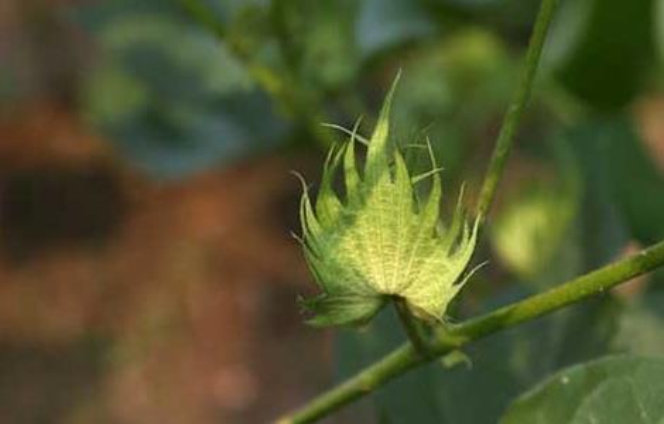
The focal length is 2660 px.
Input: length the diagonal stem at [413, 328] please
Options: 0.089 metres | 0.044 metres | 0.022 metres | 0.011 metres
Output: 0.011 metres
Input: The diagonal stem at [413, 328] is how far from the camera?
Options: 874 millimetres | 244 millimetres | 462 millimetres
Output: 462 millimetres
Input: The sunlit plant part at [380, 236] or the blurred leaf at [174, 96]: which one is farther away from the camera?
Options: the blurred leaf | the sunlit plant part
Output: the blurred leaf
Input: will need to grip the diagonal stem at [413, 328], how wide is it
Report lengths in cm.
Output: 0.3 centimetres
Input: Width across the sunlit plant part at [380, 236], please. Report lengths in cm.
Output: 2.9 centimetres
